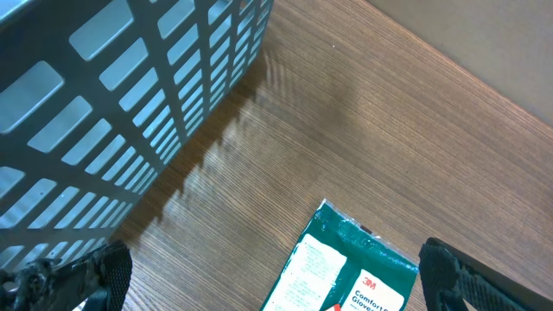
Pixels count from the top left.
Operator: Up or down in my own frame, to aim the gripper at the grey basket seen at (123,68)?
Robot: up
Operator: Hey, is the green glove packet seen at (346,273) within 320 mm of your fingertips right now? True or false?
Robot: True
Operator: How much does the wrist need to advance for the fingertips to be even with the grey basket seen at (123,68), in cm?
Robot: 6.2
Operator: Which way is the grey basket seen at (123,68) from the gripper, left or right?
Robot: left
